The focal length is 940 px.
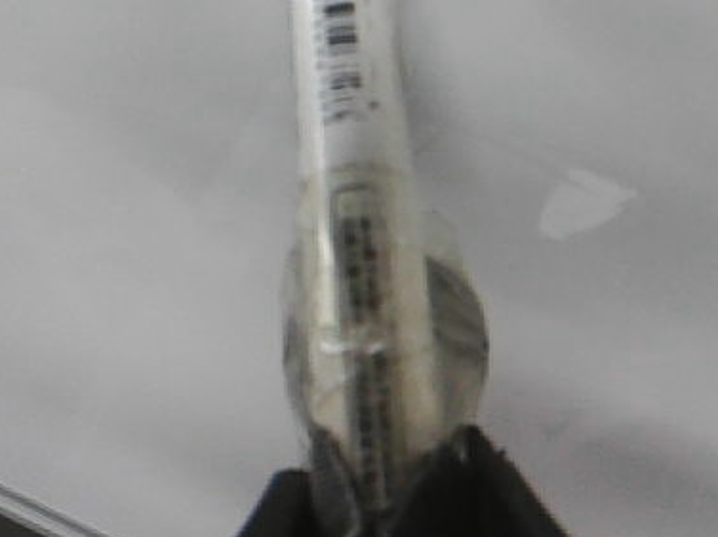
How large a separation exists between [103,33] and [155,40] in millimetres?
12

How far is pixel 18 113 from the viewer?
0.216m

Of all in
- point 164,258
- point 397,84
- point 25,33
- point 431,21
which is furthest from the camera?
point 164,258

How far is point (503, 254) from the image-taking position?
191 millimetres

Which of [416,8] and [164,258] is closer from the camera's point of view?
[416,8]

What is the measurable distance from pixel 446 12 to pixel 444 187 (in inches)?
1.44

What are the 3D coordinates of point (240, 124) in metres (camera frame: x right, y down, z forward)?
(-0.024, -0.029, 0.191)

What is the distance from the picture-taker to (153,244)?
225 millimetres

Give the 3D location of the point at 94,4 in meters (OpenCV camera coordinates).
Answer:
(-0.052, -0.052, 0.187)

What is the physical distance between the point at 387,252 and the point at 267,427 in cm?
15.2

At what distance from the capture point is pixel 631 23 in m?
0.155

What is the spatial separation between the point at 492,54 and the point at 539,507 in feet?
0.308

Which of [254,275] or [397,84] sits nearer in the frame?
[397,84]

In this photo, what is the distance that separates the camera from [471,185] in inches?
7.31

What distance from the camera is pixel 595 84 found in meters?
0.163

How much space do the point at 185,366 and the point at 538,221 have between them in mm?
112

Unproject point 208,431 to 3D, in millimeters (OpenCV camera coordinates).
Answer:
(-43, 46, 268)

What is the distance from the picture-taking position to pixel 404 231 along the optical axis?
4.59 inches

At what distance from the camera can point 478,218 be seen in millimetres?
189

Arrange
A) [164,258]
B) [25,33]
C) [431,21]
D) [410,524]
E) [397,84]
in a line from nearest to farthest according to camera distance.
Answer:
[410,524]
[397,84]
[431,21]
[25,33]
[164,258]

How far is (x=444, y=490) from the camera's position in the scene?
103mm

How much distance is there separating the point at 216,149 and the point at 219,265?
0.110ft
